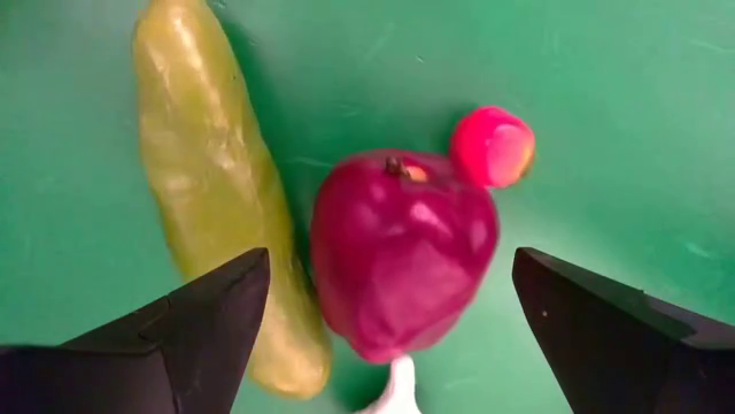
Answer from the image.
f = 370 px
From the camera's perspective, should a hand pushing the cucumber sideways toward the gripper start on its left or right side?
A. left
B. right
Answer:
A
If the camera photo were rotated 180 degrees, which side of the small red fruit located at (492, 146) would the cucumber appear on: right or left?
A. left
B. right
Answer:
B
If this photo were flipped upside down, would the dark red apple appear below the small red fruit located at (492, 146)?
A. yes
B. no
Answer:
B
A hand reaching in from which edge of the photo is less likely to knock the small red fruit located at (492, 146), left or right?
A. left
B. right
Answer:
A
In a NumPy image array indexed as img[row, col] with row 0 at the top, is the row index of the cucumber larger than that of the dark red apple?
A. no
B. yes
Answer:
A
